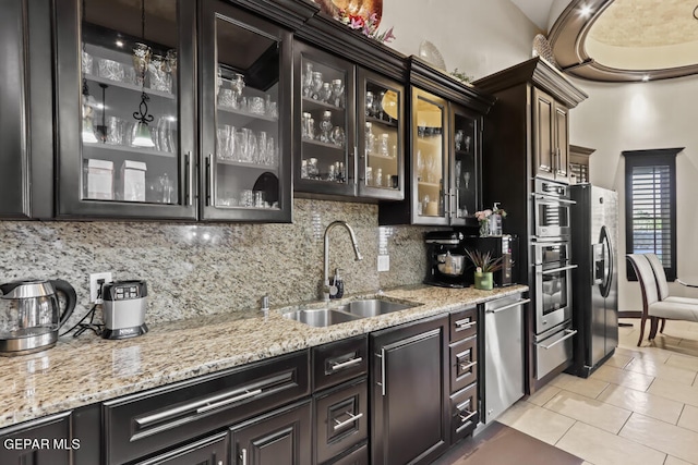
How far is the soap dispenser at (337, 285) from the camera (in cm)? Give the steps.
Opposite edges: (336, 268), (337, 299)
Real size ≈ 19.3 cm
Size in the image = √((337 − 336)² + (299 − 268)²) = 31 px
Focal length ≈ 360 px
Depth = focal length × real size / size in the image = 360 × 19.3 / 31 = 224.1 cm
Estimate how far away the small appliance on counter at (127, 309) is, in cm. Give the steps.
Opposite edges: (124, 279), (124, 338)
Real size ≈ 22.7 cm
Size in the image = 338 − 279 = 59 px
Depth = focal length × real size / size in the image = 360 × 22.7 / 59 = 138.5 cm
